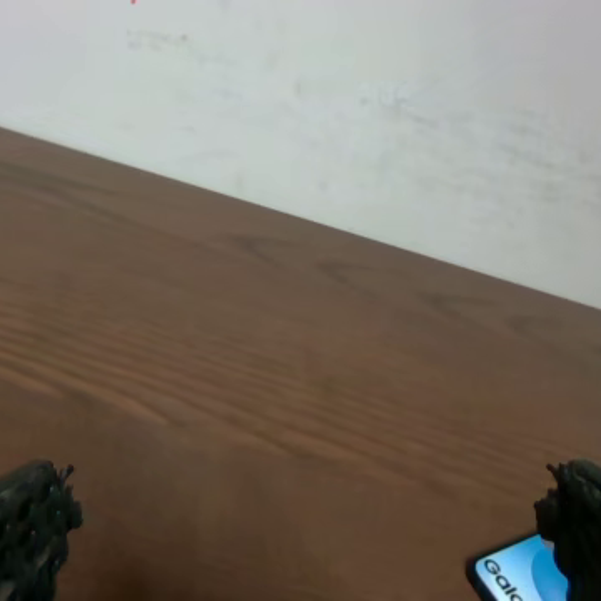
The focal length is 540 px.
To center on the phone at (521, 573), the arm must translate right.
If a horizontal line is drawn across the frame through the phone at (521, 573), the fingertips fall above it.
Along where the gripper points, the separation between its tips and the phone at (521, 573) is 12.6 centimeters.
